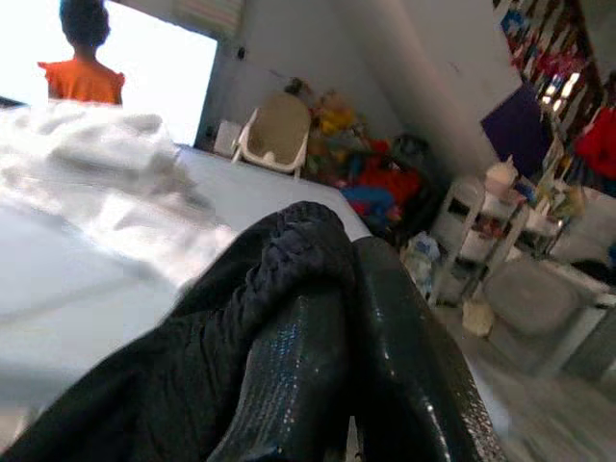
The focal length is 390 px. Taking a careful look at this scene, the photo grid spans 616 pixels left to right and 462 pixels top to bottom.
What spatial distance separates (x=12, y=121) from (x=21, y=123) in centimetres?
2.1

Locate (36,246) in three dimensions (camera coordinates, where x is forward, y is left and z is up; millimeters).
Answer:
(407, 288, -21)

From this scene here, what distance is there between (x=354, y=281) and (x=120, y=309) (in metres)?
0.357

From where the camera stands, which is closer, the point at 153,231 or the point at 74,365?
the point at 74,365

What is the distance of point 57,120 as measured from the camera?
54.3cm

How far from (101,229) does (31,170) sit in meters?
0.103

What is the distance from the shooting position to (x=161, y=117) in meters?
0.589

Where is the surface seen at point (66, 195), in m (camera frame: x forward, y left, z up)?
(0.450, 0.282, 0.036)

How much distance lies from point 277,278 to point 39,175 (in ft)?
1.607

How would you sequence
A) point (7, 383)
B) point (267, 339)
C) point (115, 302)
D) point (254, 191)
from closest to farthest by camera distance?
point (267, 339) < point (7, 383) < point (115, 302) < point (254, 191)

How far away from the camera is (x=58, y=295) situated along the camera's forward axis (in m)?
0.355

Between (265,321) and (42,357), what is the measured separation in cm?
31.3

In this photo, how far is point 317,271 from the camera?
0.210 ft

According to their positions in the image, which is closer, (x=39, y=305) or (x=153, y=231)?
(x=39, y=305)

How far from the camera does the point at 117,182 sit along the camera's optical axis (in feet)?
1.576

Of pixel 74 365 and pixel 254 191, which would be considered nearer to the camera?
pixel 74 365

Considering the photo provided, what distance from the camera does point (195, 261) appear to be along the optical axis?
17.86 inches

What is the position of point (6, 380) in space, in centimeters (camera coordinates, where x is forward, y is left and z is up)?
(27.5, 21.5, -10.9)

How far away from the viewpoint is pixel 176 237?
1.539 ft

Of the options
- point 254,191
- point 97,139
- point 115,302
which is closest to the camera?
point 115,302

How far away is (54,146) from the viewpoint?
442 millimetres

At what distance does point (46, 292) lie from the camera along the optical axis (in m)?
0.355

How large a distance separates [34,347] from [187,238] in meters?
0.205
